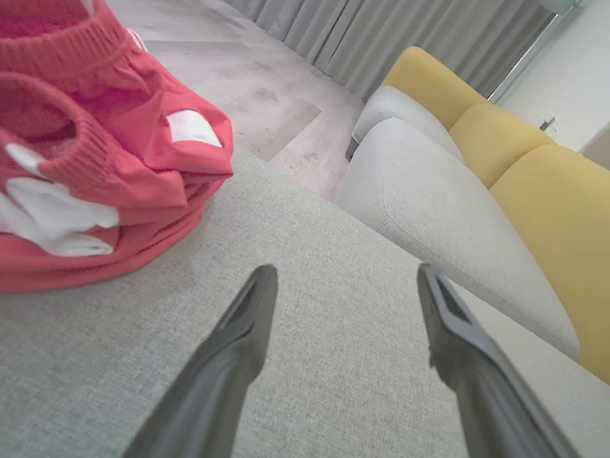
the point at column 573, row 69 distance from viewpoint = 2124 millimetres
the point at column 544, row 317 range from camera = 653 millimetres
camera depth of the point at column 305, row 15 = 3321 millimetres
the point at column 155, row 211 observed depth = 176 millimetres
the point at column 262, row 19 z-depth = 3399 millimetres
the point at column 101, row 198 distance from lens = 149 millimetres
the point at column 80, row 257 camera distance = 178 millimetres
